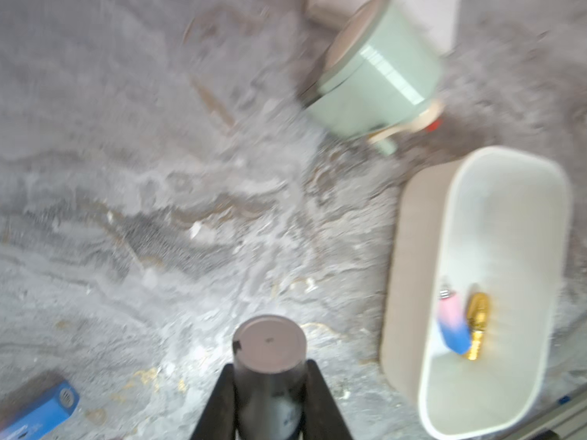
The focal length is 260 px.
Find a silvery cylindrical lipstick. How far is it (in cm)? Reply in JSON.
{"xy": [269, 343], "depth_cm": 7.5}
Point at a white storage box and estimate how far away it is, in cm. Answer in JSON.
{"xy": [414, 248], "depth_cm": 23.7}
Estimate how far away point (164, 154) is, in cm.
19.8
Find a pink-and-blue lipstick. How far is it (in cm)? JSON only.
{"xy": [451, 324], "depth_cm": 29.3}
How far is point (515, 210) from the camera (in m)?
0.292
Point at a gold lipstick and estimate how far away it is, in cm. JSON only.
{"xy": [477, 320], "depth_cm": 30.4}
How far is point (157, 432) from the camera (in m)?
0.216
